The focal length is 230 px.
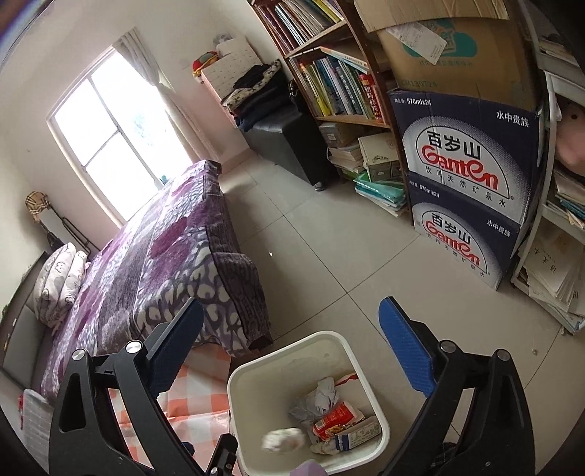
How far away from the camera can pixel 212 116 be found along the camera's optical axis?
195.5cm

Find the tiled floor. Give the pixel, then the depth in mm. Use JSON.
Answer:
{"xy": [329, 249], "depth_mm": 836}

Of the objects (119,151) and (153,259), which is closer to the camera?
(153,259)

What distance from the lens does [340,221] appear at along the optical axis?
0.914 m

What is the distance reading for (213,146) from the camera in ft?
6.888

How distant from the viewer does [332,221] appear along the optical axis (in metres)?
0.936

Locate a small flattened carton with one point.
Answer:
[357,438]

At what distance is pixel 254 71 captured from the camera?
136.1 cm

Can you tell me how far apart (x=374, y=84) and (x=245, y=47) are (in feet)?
5.140

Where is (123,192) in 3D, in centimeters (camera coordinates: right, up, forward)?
(-196.0, 54.5, 203.2)

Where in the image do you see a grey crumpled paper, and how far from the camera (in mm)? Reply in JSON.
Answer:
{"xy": [325, 394], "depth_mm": 382}

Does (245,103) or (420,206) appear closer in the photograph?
(420,206)

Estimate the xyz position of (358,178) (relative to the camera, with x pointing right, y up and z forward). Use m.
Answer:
(0.248, 0.227, 0.805)

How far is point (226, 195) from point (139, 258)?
1.140m

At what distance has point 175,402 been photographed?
331 millimetres

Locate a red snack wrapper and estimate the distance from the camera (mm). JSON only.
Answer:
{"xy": [336, 417], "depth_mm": 337}

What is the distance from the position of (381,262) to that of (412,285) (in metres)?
0.136

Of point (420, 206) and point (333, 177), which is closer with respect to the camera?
point (420, 206)

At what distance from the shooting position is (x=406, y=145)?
1.635 ft

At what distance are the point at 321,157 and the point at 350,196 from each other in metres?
0.227

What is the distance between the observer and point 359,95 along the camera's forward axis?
565 mm
